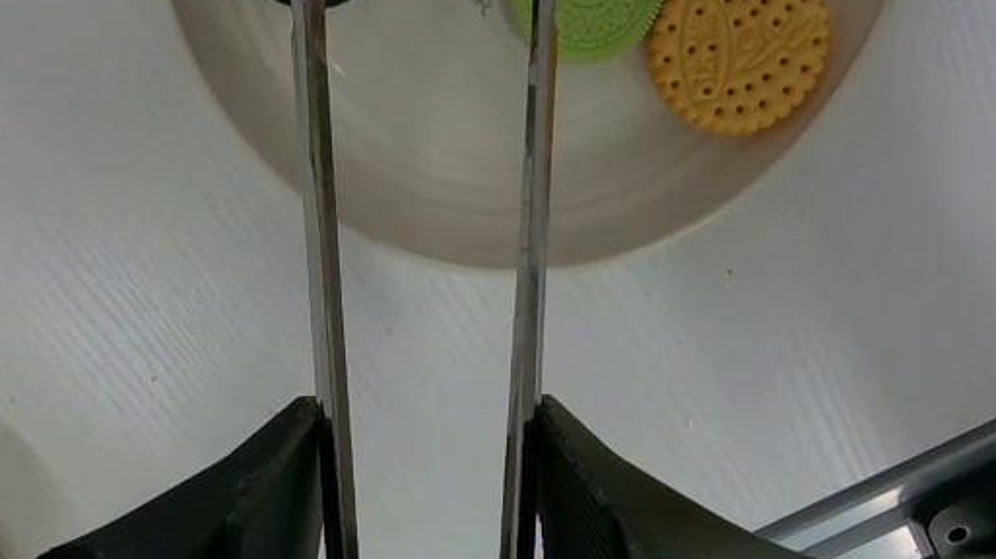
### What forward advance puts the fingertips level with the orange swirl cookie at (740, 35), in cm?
Approximately 11.2 cm.

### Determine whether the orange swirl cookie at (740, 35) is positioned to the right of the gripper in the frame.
Yes.

